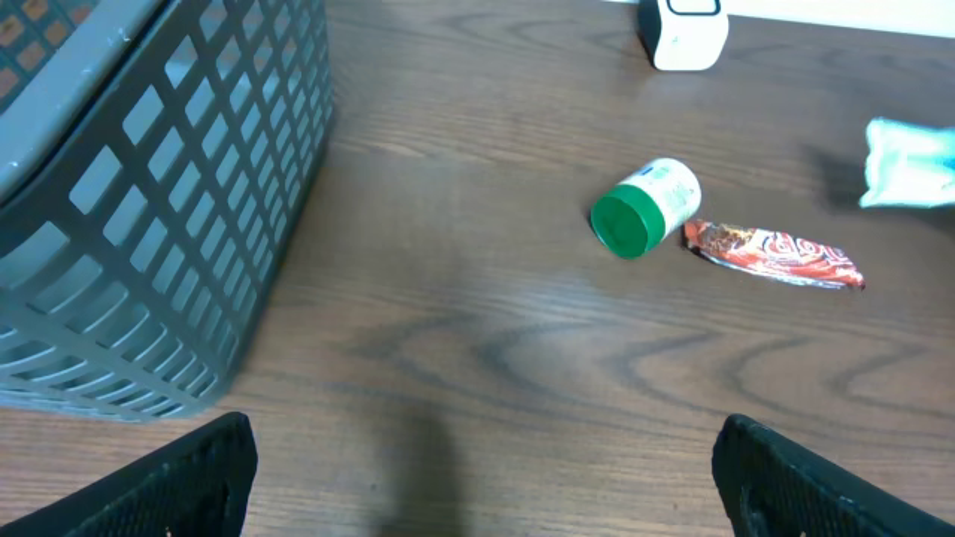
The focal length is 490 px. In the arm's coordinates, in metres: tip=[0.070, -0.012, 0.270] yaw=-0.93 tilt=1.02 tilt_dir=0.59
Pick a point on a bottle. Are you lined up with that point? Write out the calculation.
Bottle: at (651, 202)
Where the gripper would land if lowered vertically: below the picture
Offset right in the picture ≈ 0.167 m
Offset up in the picture ≈ 0.254 m
Picture right, in the arm's axes = (cos(yaw), sin(yaw)) = (cos(-0.93), sin(-0.93)) = (0.598, -0.802)
Picture up, in the arm's axes = (-sin(yaw), cos(yaw)) = (0.802, 0.598)
Move = offset right × picture right + offset up × picture up = 0.167 × (0.598, -0.802) + 0.254 × (0.802, 0.598) = (0.304, 0.018) m
New position = tip + move = (0.070, -0.012) + (0.304, 0.018) = (0.374, 0.006) m
Length of the move = √(0.304² + 0.018²) = 0.305 m
Lined up (within 0.02 m)? 0.305 ≥ 0.02, so no
